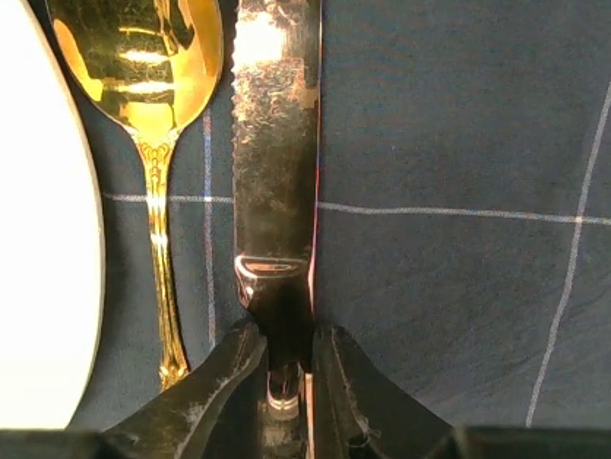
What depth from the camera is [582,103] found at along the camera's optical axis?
12.6 centimetres

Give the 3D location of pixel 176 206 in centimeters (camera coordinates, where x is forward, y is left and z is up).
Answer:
(13.9, 3.1, 0.5)

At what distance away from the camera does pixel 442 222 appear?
13.7cm

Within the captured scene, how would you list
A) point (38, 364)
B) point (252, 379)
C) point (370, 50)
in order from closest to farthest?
point (252, 379) < point (370, 50) < point (38, 364)

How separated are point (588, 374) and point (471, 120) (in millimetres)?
75

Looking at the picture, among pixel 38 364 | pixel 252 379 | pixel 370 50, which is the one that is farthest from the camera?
pixel 38 364

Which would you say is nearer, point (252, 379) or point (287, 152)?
point (252, 379)

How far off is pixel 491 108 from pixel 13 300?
123 millimetres

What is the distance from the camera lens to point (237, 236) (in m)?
0.137

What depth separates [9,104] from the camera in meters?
0.125

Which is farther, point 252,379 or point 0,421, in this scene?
point 0,421

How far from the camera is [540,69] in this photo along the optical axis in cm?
12.5

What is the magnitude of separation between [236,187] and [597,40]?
0.274 ft

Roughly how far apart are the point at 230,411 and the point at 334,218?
0.063 metres

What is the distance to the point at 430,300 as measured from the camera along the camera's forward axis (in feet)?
0.470

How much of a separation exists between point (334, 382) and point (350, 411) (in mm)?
14

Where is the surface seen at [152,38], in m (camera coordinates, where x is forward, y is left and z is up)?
(0.113, 0.030, 0.037)

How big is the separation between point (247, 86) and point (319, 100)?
0.016 m

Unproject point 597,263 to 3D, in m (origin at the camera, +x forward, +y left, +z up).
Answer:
(0.138, -0.070, -0.008)

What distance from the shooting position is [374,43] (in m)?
0.125

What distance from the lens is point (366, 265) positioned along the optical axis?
0.141 metres

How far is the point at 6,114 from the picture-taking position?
126 millimetres
